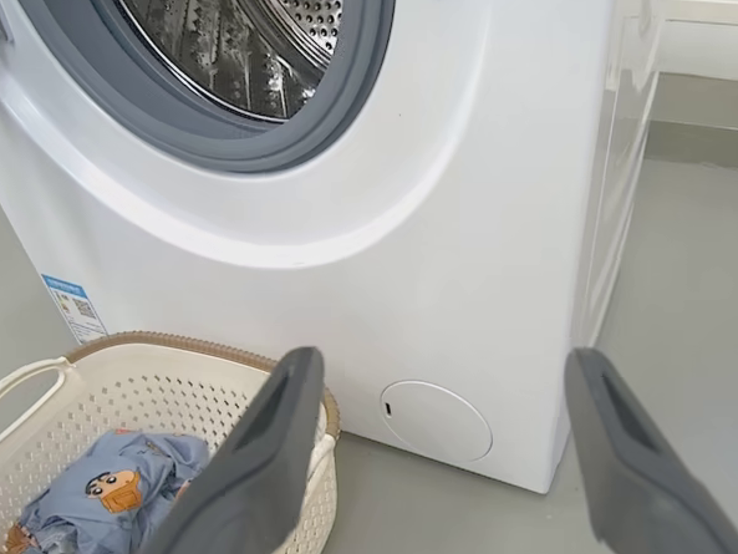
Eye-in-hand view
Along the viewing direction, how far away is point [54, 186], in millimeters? about 568 millimeters
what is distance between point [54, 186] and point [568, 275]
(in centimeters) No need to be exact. about 45 centimeters
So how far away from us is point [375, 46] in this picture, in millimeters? about 360 millimeters
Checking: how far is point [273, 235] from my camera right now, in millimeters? about 499 millimeters
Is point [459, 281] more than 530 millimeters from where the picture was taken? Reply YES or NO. NO
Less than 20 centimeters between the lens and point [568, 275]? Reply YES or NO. NO
